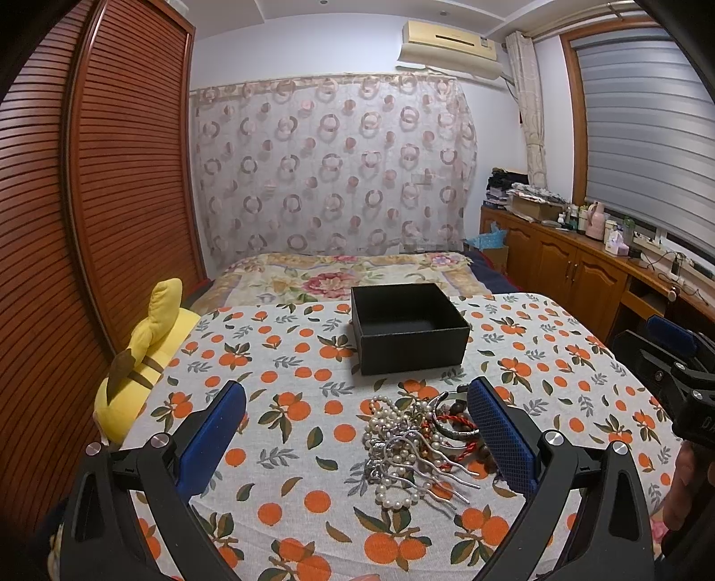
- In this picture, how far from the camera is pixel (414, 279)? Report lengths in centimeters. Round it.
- 131 cm
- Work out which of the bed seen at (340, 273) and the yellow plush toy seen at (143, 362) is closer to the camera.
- The yellow plush toy
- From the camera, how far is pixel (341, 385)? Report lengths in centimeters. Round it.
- 30 cm
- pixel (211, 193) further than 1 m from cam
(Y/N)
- Y
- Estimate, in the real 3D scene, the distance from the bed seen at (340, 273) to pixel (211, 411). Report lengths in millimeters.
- 1300 mm
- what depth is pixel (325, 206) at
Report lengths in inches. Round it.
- 81 in
